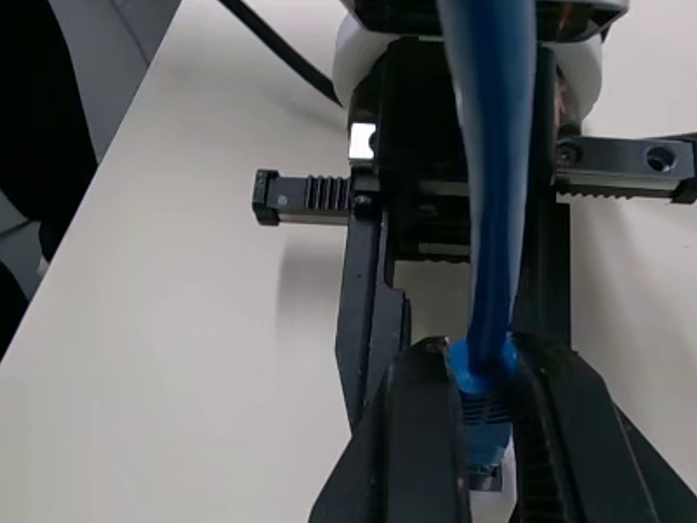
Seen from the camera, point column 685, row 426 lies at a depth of 0.171 m.
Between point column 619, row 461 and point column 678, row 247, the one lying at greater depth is point column 678, row 247.
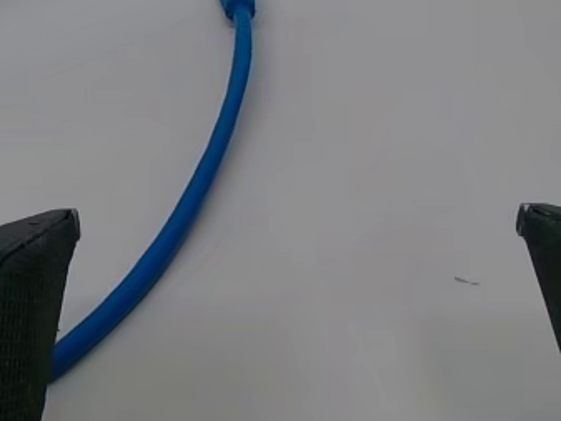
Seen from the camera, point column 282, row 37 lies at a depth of 0.223 m.
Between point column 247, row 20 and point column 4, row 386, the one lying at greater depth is point column 247, row 20.
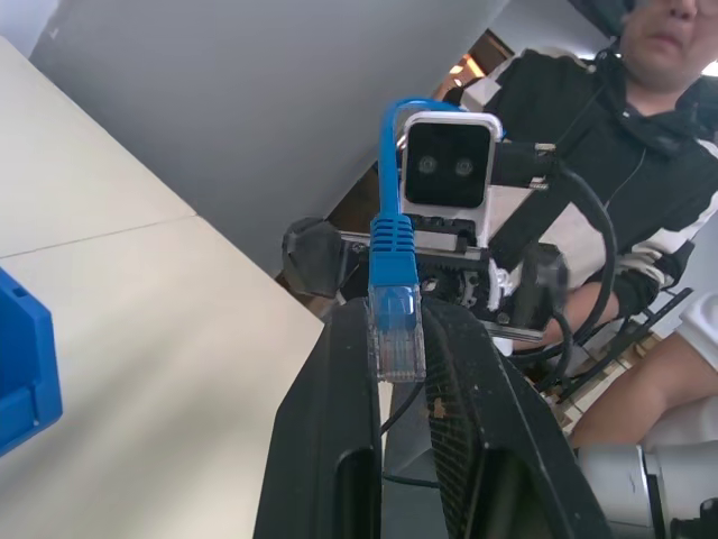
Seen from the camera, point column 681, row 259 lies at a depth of 0.820 m.
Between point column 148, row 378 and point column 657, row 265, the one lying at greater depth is point column 657, row 265.
